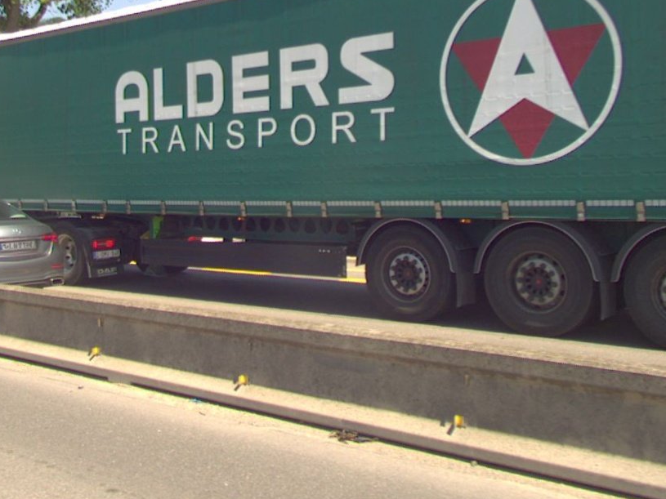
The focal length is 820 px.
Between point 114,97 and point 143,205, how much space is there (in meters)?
1.59

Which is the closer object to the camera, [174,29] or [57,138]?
[174,29]

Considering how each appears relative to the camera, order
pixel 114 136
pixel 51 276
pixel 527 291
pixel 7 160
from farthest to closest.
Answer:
pixel 7 160 > pixel 114 136 > pixel 527 291 > pixel 51 276

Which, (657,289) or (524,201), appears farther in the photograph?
(524,201)

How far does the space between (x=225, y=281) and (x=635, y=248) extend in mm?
6812

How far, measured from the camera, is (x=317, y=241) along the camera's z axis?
10131 mm

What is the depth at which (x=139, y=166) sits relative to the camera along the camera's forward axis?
1098cm

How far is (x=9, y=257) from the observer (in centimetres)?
854

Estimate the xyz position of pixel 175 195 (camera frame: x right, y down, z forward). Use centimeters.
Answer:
(-209, -69, 1061)

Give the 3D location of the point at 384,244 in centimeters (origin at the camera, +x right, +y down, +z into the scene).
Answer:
(57, -6, 959)

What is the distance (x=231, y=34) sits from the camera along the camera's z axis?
9.92 m

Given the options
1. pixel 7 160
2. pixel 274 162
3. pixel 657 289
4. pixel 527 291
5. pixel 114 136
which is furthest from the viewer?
pixel 7 160

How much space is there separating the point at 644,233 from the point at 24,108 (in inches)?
358

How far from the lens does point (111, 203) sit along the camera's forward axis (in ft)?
37.4

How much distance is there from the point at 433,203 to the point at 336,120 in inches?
57.4

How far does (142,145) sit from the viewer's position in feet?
35.8

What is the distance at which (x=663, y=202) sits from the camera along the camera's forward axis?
745cm

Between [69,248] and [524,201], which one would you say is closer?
[524,201]

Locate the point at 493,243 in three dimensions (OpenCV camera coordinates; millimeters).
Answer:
(1639, -67, 8800)

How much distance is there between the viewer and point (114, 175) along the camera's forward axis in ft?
37.1

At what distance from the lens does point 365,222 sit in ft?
31.9

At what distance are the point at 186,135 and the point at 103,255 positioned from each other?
2356 millimetres

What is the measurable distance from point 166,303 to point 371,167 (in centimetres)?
326
